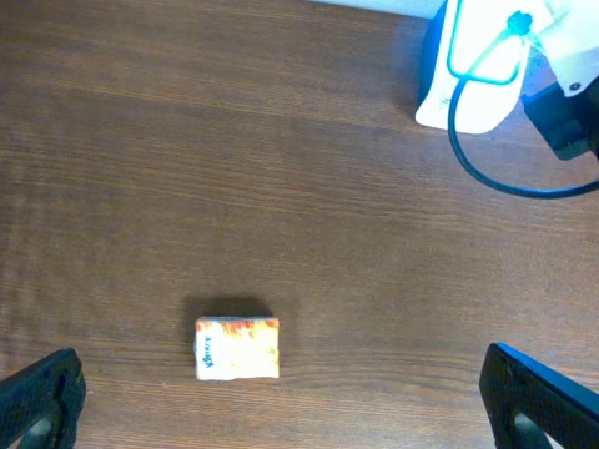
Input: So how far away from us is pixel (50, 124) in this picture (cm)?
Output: 40.7 cm
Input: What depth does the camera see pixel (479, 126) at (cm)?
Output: 44.6 cm
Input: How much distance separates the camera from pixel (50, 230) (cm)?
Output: 38.6 cm
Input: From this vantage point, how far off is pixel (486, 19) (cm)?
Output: 39.6 cm
